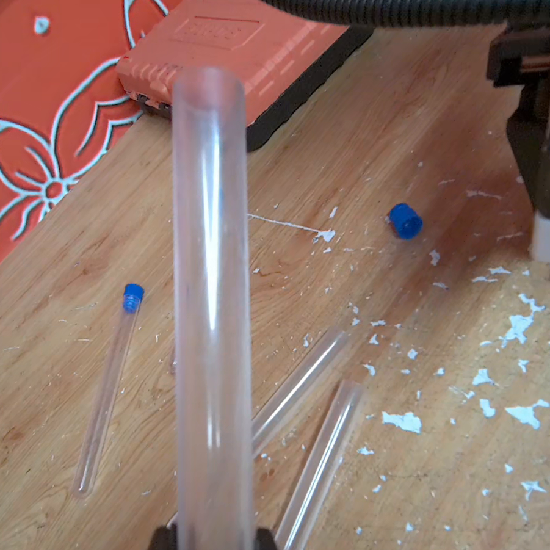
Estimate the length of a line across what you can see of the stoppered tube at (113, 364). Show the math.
Actual size ≈ 15.8 cm
Edge pixels: (80, 493), (135, 284)
Size in the image = √((135 − 80)² + (493 − 284)²) = 216 px
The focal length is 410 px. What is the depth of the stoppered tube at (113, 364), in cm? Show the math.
Depth = focal length × actual size / size in the image = 410 × 15.8 / 216 = 30.0 cm
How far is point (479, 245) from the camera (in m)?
0.25
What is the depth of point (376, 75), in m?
0.38
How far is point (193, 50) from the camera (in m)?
0.44
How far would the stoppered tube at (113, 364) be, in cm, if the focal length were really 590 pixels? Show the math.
Depth = focal length × actual size / size in the image = 590 × 15.8 / 216 = 43.2 cm
